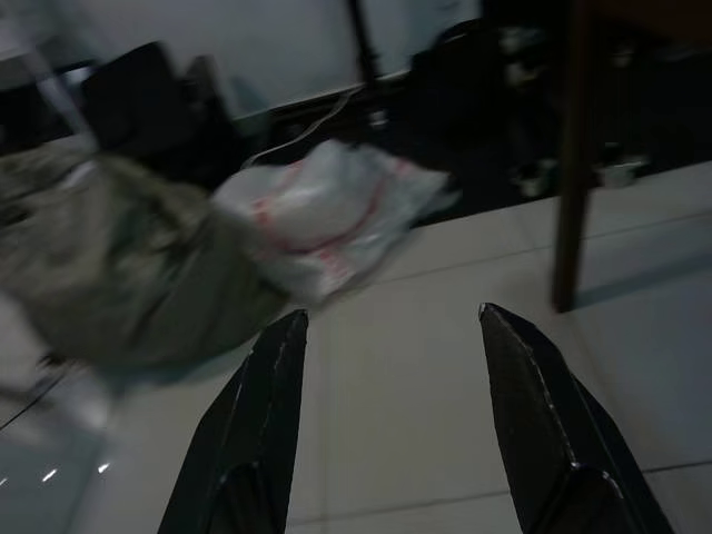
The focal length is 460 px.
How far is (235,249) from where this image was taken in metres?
1.084

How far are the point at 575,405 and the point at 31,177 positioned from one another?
4.053 feet

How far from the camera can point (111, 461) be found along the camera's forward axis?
0.995 m

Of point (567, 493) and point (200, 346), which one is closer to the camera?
point (567, 493)

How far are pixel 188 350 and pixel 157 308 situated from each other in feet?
0.473

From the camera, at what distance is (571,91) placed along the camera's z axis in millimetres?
689

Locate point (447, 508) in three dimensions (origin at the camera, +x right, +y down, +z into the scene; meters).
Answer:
(0.141, 0.403, 0.767)

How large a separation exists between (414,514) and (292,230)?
25.81 inches

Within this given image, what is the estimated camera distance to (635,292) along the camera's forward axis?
0.949 metres

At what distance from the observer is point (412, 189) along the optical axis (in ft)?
4.297

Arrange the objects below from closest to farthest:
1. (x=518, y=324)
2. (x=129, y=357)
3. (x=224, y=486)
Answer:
(x=224, y=486), (x=518, y=324), (x=129, y=357)

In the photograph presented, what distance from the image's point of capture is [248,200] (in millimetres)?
1161

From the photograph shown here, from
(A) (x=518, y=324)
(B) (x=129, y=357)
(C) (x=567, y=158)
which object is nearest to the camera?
(A) (x=518, y=324)

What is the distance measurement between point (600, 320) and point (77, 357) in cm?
111.8

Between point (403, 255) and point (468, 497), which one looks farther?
point (403, 255)

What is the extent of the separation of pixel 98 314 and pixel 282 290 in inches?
16.48

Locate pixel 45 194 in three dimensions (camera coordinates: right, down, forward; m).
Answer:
(-0.679, -0.157, 0.975)

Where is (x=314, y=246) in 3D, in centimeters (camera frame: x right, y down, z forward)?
(-12.1, -5.3, 114.3)

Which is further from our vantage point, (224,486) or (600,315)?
(600,315)

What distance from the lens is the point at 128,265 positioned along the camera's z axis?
917 millimetres

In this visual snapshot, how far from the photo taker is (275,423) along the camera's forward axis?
0.079 m

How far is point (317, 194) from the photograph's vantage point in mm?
1084

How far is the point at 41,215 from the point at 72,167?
0.129 meters
